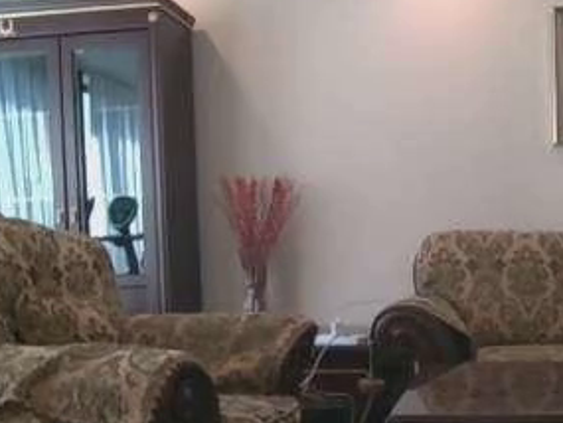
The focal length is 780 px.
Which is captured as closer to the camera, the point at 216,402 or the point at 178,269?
the point at 216,402

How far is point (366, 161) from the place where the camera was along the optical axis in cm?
401.0

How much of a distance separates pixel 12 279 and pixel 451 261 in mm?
2028

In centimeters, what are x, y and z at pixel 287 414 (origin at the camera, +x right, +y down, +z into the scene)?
(1.6, 57.3, 217.6)

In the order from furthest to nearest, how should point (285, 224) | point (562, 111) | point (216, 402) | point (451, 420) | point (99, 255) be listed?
point (285, 224)
point (562, 111)
point (99, 255)
point (216, 402)
point (451, 420)

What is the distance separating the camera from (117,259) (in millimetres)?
3924

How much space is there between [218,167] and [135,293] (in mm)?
819

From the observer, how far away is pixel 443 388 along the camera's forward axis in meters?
1.99

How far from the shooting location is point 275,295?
4.08 metres

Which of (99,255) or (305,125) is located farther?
(305,125)

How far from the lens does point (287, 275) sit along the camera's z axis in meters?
4.08

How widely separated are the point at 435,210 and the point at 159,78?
4.860 feet

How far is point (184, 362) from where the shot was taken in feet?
5.39

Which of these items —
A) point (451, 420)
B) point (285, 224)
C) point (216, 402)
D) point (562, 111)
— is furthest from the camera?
point (285, 224)

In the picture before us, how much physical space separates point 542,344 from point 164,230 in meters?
1.85

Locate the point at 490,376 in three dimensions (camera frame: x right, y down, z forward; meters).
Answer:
(0.597, 0.472, 2.149)

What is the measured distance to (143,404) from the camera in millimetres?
1540

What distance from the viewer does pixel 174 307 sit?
12.744ft

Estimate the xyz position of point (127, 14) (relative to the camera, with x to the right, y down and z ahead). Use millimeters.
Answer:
(-708, -910, 3887)

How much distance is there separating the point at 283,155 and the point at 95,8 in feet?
3.65

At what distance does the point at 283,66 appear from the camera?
416.2 cm

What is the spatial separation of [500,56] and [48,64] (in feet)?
7.22
